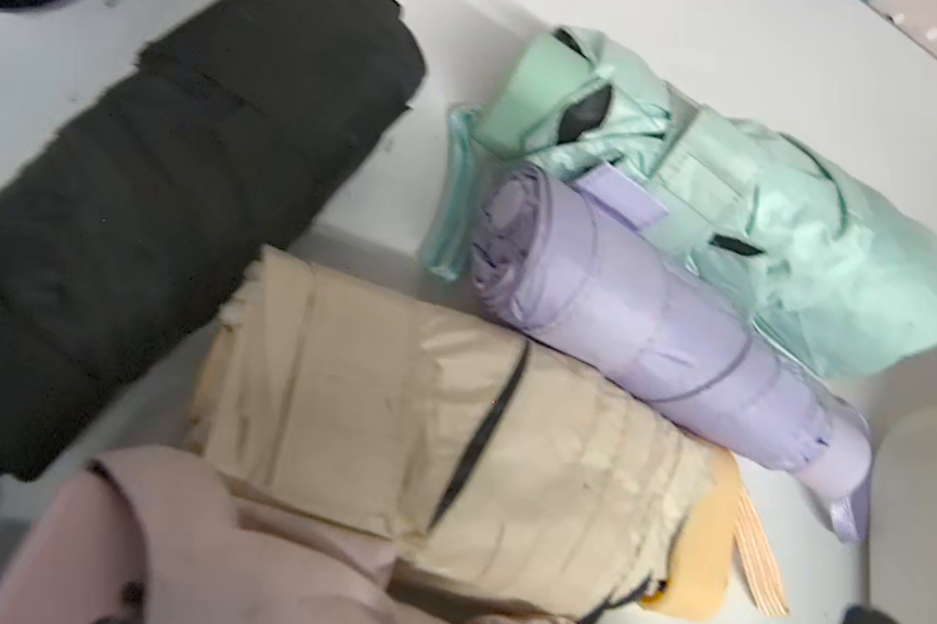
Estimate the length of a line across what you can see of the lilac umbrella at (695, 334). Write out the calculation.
Physical size ≈ 4.1 cm
Edges: (651, 404), (721, 294)
Apparent size = √((721 - 651)² + (404 - 294)²) = 130 px
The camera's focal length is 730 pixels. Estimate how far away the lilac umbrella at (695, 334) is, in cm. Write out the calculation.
Depth = focal length · physical size / apparent size = 730 · 4.1 / 130 = 23.0 cm
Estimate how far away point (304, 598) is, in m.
0.15
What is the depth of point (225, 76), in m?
0.20
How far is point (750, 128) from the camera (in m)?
0.27
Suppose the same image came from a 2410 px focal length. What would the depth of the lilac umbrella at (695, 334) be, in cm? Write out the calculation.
Depth = focal length · physical size / apparent size = 2410 · 4.1 / 130 = 76.0 cm
